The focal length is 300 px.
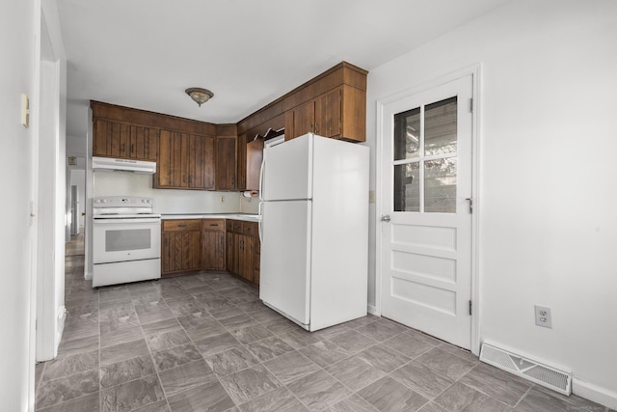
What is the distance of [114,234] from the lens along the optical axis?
3.92 meters

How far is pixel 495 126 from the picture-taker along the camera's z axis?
2146mm

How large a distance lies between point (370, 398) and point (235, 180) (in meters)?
4.00

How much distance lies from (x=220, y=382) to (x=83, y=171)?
37.4ft

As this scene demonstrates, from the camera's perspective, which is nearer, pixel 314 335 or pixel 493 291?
pixel 493 291

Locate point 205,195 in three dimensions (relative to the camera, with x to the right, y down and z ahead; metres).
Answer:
(-1.83, -0.19, 5.37)

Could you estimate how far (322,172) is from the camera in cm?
269

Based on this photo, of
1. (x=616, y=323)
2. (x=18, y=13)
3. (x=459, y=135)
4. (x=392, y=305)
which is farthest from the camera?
(x=392, y=305)

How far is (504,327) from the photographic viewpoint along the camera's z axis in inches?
82.0

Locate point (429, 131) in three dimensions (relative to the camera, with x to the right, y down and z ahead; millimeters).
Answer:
(1035, -635, 2574)

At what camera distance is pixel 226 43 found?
2619mm

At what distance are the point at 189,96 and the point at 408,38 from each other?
274 centimetres

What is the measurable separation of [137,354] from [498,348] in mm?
2570

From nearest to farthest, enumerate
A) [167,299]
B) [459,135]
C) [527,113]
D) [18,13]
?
1. [18,13]
2. [527,113]
3. [459,135]
4. [167,299]

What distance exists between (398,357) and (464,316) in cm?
60

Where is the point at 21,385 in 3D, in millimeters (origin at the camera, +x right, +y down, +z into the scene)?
(-1180, 738, 1238)

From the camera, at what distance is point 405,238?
8.93ft

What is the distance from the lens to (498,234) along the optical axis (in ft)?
6.97

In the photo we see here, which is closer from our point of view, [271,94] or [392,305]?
[392,305]

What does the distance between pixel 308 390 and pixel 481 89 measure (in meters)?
2.36

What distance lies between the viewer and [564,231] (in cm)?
183

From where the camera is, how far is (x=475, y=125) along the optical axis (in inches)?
88.0

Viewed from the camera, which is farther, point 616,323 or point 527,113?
point 527,113
